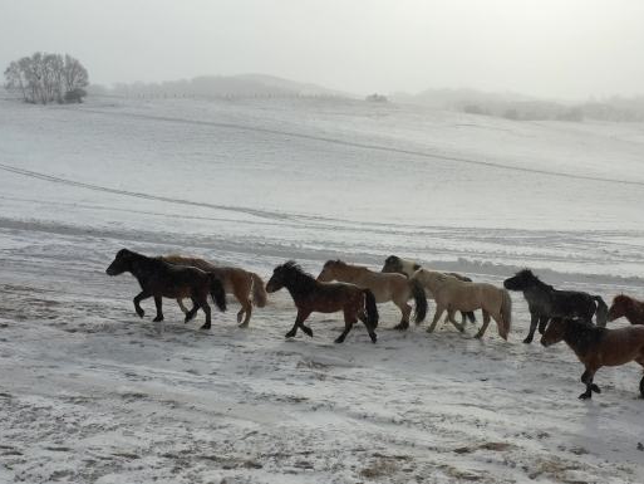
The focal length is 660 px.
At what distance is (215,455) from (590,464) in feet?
12.0

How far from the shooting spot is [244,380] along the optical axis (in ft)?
26.9

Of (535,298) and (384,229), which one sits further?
(384,229)

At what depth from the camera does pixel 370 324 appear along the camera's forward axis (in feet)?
34.7

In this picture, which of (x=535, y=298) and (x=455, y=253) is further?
(x=455, y=253)

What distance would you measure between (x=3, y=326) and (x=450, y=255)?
558 inches

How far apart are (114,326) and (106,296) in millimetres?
2528

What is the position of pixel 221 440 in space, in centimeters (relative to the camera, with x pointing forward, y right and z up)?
(649, -98, -194)

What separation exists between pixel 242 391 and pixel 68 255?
398 inches

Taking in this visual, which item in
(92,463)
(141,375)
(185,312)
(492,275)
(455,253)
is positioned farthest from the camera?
(455,253)

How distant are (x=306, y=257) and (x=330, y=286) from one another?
8172 mm

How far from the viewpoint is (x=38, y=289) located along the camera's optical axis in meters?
12.6

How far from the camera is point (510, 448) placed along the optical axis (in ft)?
21.8

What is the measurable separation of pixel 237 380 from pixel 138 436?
6.17 feet

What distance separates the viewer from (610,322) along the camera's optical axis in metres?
12.7

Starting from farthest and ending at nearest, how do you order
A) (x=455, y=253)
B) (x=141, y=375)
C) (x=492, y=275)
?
(x=455, y=253)
(x=492, y=275)
(x=141, y=375)

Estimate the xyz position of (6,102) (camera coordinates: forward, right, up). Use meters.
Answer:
(75.21, -35.27, 15.61)

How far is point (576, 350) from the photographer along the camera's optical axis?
8663 mm

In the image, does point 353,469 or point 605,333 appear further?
point 605,333

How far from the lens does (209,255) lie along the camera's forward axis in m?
18.3

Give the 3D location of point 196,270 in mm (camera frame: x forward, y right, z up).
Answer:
(10812, -2037, -470)

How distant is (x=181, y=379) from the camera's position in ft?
26.5

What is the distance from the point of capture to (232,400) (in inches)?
296
